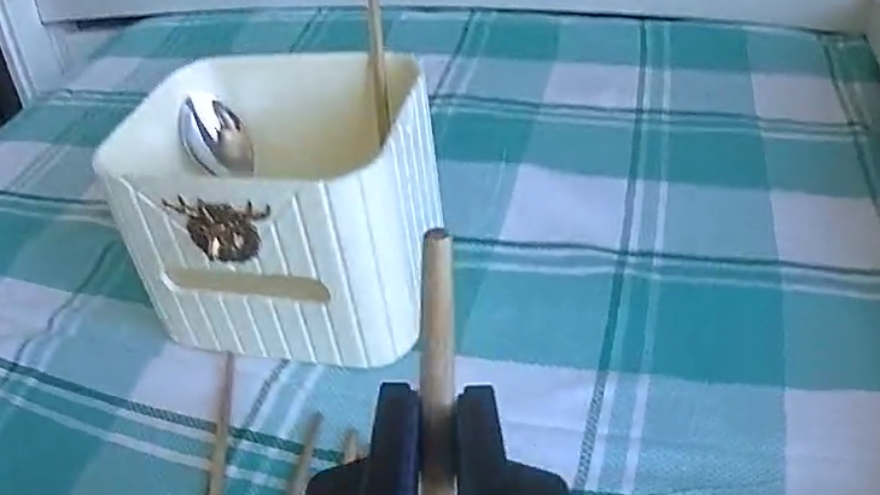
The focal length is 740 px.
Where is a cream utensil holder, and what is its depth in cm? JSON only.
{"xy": [299, 257], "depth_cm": 34.7}
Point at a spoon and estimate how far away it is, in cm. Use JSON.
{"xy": [213, 132], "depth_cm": 43.8}
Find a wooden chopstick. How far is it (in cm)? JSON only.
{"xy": [433, 312], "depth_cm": 13.3}
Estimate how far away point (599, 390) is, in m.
0.361
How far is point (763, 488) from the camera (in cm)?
29.8
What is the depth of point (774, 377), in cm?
34.9
